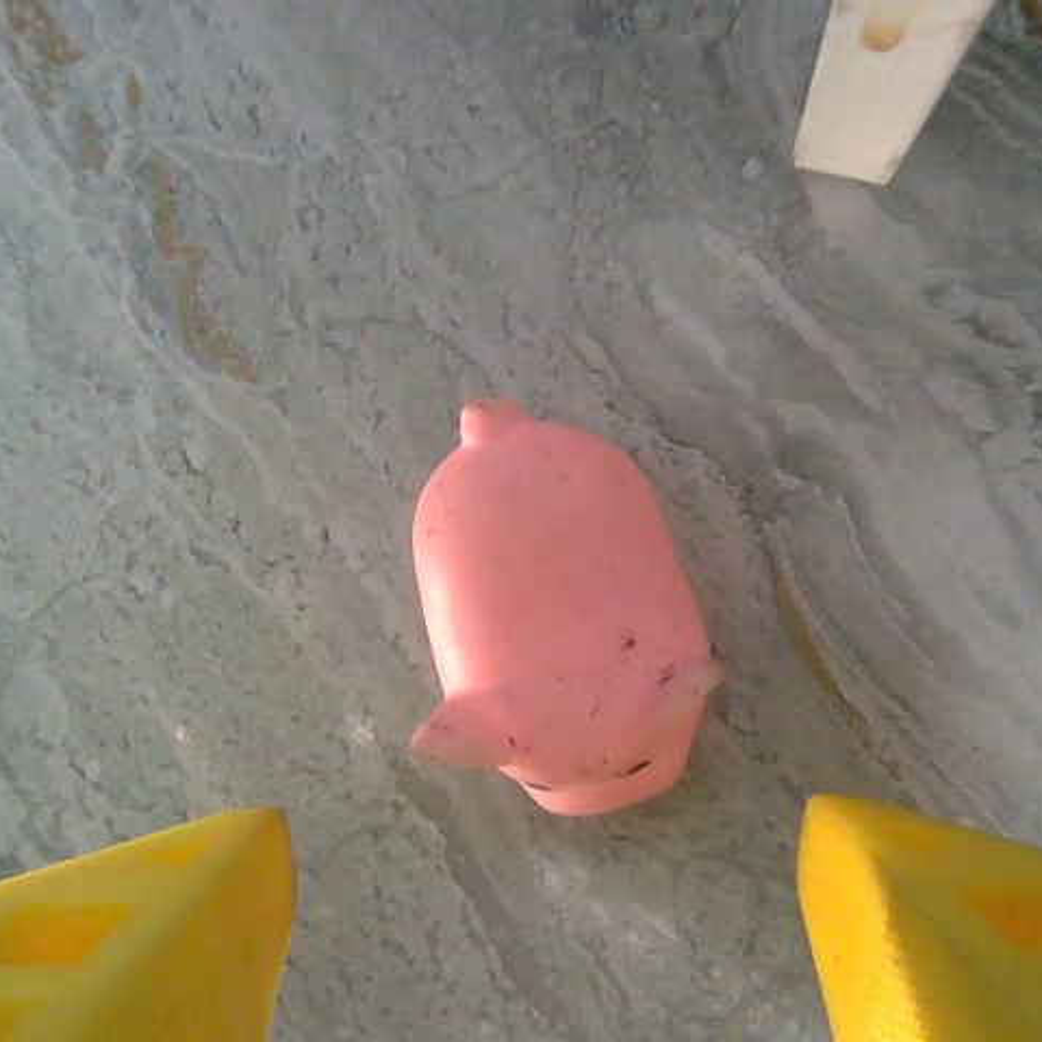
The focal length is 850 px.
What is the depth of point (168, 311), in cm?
12.3
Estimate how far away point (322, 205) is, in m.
0.118
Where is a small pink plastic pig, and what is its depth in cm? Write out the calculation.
Pixel: (580, 674)
Endpoints: (496, 767), (625, 454)
Span in the image = sqrt((625 - 496)^2 + (767 - 454)^2) = 339 px
Physical span: about 3.7 cm
Depth = focal length * physical span / span in the image = 850 * 3.7 / 339 = 9.3 cm
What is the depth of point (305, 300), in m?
0.119
